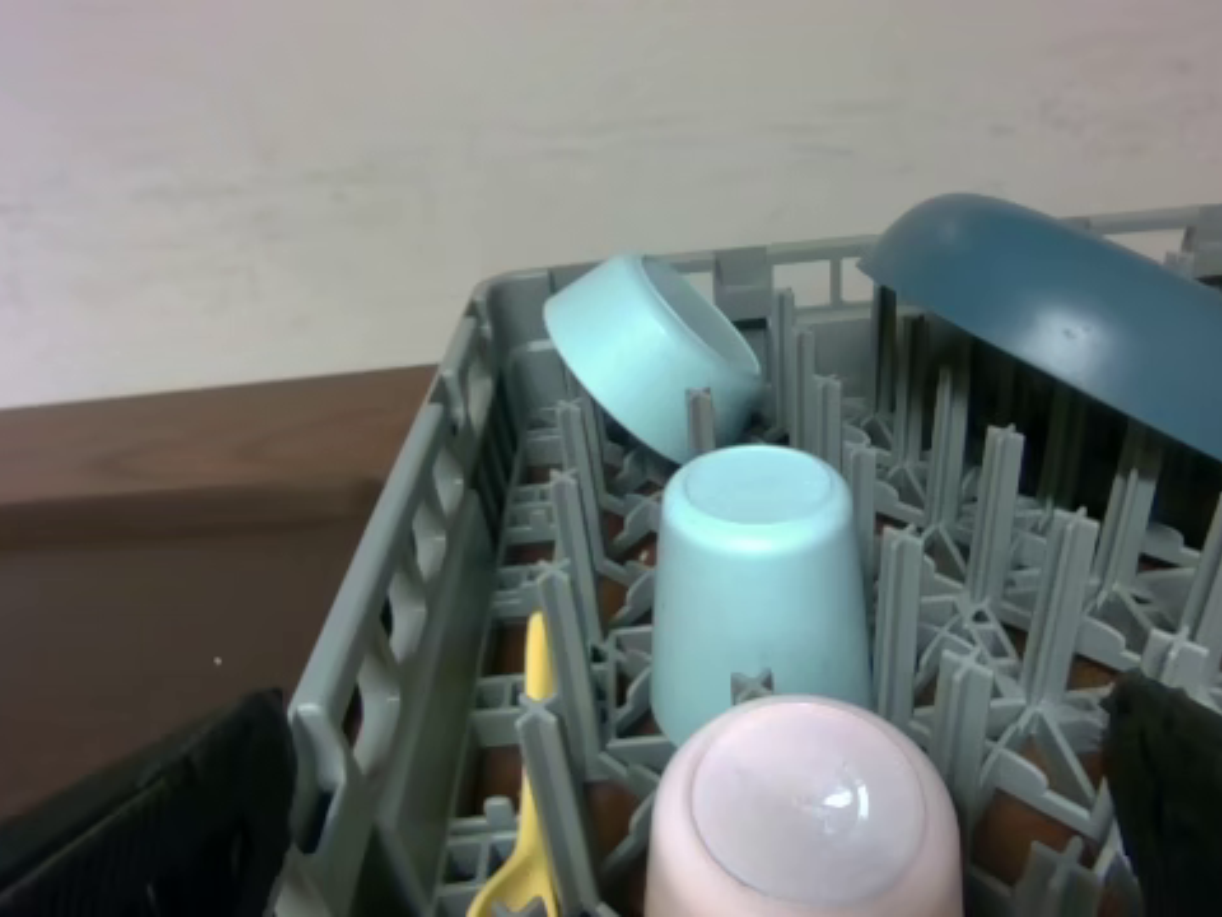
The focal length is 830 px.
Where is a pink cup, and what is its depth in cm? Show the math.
Location: (805, 813)
Edge pixels: (655, 806), (950, 806)
Size in the image = 950 − 655 = 295 px
Real size ≈ 5.6 cm
Depth = focal length × real size / size in the image = 830 × 5.6 / 295 = 15.8 cm
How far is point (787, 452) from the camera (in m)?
0.257
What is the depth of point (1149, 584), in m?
0.323
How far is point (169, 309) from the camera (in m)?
0.585
